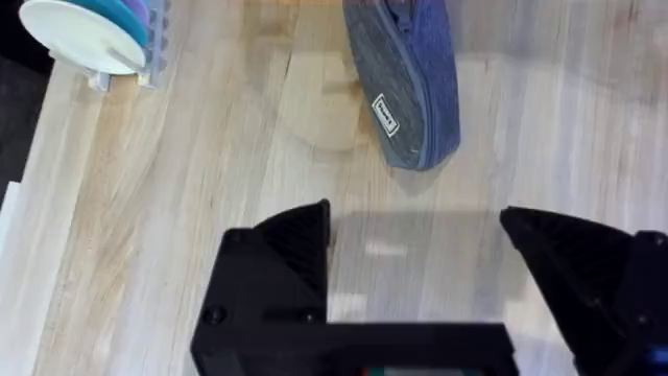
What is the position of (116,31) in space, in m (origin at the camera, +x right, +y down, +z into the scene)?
(-0.216, -0.161, 0.382)

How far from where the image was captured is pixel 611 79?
36.5cm

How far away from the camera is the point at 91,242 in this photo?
44.2 centimetres

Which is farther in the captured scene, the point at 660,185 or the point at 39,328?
the point at 39,328

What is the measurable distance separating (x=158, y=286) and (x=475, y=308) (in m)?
0.33

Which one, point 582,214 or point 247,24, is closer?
point 582,214

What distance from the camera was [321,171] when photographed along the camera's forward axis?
1.322 ft

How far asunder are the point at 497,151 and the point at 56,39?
1.545 feet

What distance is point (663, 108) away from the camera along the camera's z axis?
1.158 ft

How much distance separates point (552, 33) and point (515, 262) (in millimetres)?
231

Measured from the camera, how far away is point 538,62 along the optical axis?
0.38 meters

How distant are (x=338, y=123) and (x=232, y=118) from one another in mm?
123

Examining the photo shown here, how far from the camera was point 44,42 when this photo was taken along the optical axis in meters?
0.41

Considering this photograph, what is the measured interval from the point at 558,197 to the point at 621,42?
165 mm

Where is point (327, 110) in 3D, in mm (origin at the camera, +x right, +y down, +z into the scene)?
(-4, -89, 412)

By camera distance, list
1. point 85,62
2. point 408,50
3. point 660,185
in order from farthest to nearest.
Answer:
point 85,62
point 660,185
point 408,50

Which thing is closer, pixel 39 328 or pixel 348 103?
pixel 348 103

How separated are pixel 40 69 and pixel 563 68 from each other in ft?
5.15

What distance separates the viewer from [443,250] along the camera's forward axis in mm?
369

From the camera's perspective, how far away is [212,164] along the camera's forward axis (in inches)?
16.85

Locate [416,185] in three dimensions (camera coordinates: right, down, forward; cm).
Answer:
(8.7, -0.7, 38.3)

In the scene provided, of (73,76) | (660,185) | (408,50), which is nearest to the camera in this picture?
(408,50)

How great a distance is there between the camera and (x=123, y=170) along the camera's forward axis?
448 mm
